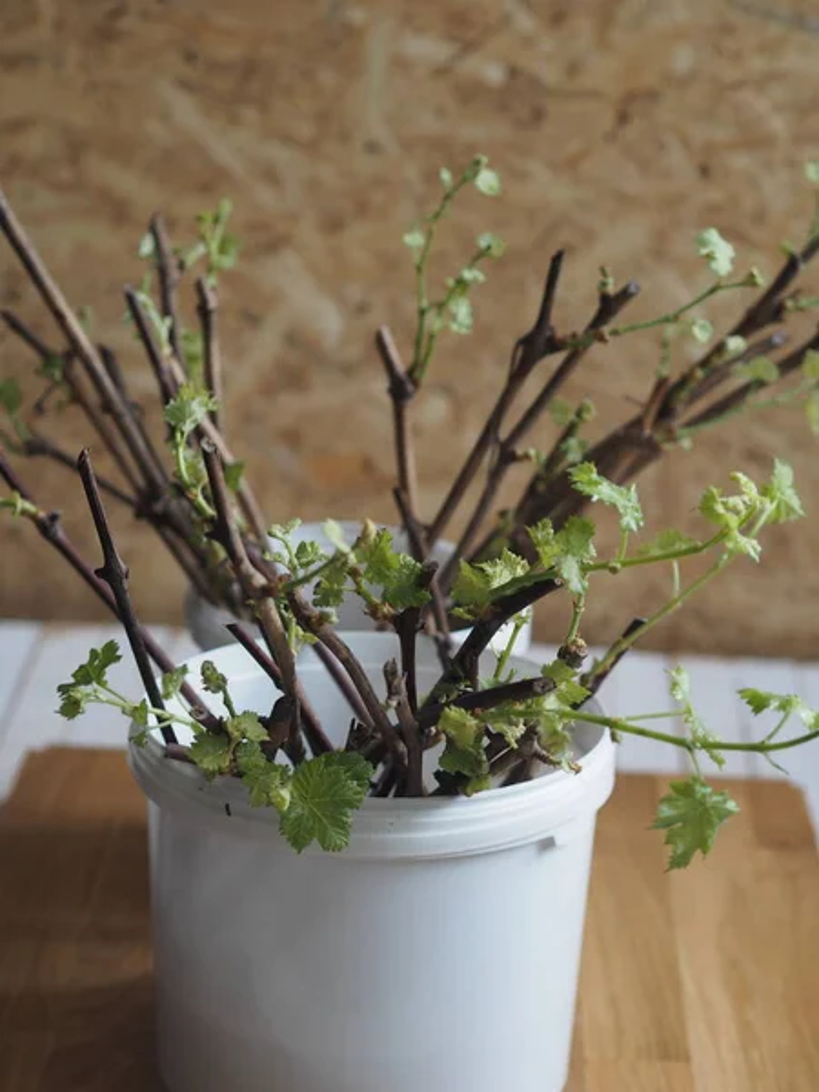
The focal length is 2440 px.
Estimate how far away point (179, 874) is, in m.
1.181
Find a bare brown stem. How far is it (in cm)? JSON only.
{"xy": [121, 590], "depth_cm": 112.0}
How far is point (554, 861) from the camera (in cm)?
116.7
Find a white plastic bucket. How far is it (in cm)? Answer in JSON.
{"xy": [348, 612], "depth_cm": 145.3}
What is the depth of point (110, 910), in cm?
142.0
